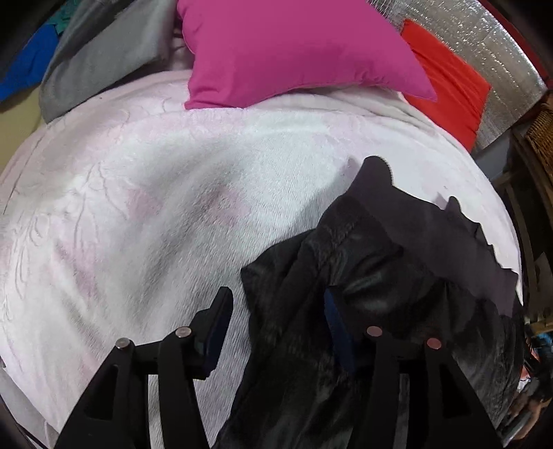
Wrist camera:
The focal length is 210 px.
Please tell me the depth of pixel x=202, y=412 as seen from the camera.
[A] 0.100 meters
[B] 0.191 meters
[C] 0.367 meters
[A]
Checking: how far is pixel x=152, y=203 from my camera right now?
[A] 0.241 meters
[B] 0.146 meters
[C] 0.397 meters
[B]
What's the distance from my viewpoint to pixel x=151, y=126?
[A] 0.320 meters
[B] 0.176 meters
[C] 0.582 meters
[D] 1.058 meters
[B]
Report the depth value at pixel x=308, y=240.
[A] 0.130 meters
[B] 0.078 meters
[A]
Which of these is closer to the viewer: pixel x=332, y=230 or pixel x=280, y=415?
[A] pixel x=280, y=415
[B] pixel x=332, y=230
[A]
the camera and pixel x=321, y=193 less than 0.11 meters apart?
[A] Yes
[B] No
[B]
